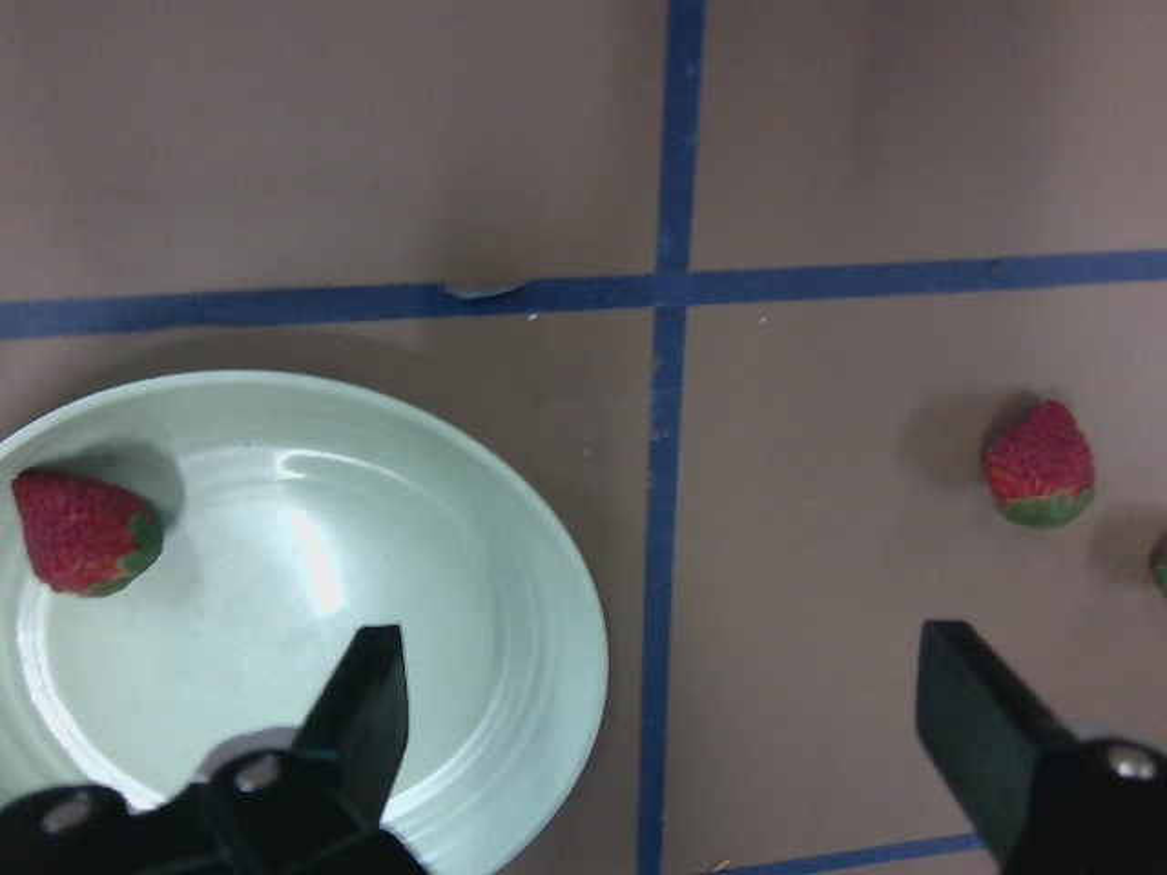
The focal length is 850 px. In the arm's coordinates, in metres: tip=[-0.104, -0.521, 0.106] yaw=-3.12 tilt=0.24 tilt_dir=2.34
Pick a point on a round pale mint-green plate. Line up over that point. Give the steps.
Round pale mint-green plate: at (325, 509)
Spot straight below the gripper: (585, 433)
Error right in the picture ≈ -0.077 m
Error up in the picture ≈ -0.014 m
Picture right, in the arm's axes = (cos(yaw), sin(yaw)) = (cos(-3.12), sin(-3.12)) = (-1.000, -0.022)
Picture up, in the arm's axes = (-sin(yaw), cos(yaw)) = (0.022, -1.000)
Move = error right × picture right + error up × picture up = -0.077 × (-1.000, -0.022) + (-0.014) × (0.022, -1.000) = (0.077, 0.016) m
Target = tip + move = (-0.104, -0.521) + (0.077, 0.016) = (-0.027, -0.505) m
Distance to move = √(0.077² + 0.016²) = 0.079 m
Lined up before moving (within 0.02 m)? 0.079 ≥ 0.02, so no
